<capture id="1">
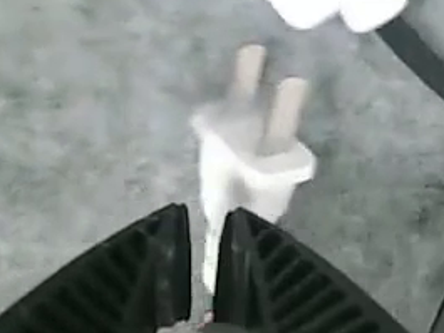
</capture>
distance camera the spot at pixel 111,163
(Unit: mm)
155 millimeters
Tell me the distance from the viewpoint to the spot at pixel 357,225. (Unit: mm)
162 millimeters
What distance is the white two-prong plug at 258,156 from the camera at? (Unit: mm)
147 millimeters
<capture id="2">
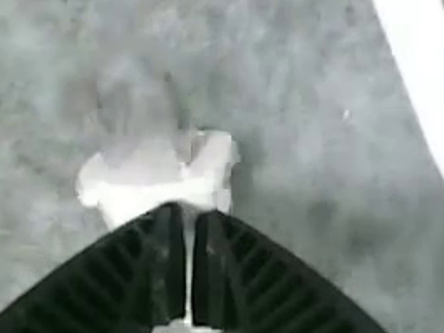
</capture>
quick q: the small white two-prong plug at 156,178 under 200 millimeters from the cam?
yes
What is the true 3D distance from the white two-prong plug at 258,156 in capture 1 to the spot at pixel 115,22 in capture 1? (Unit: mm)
38 millimeters
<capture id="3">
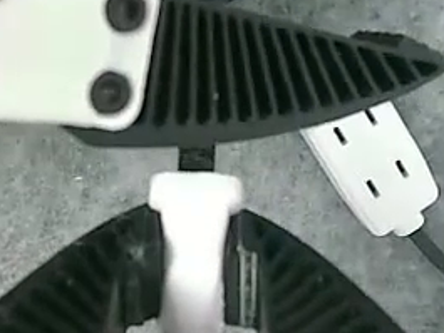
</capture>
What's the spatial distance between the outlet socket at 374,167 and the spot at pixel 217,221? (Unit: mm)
136 millimeters
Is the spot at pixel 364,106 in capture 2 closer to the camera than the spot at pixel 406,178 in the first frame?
yes
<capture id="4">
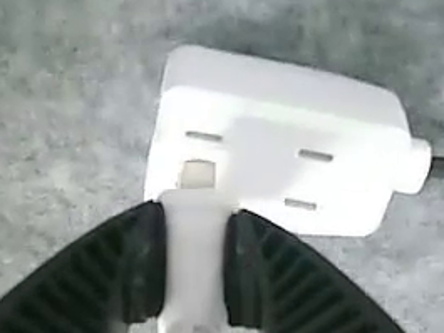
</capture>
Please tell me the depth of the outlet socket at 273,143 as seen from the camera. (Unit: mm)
141 millimeters
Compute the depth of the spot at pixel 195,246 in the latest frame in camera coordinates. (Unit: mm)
126 millimeters
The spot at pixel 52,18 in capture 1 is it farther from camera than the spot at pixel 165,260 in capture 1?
yes
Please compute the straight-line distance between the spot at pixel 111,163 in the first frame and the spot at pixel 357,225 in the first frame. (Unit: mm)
54 millimeters
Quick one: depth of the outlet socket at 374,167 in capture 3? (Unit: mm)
248 millimeters
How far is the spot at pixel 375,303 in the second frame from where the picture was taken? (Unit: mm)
143 millimeters
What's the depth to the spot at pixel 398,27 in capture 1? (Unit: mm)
141 millimeters
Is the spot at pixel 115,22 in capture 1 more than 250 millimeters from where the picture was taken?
no
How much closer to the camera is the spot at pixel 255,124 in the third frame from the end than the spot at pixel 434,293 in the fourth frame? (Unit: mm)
65 millimeters
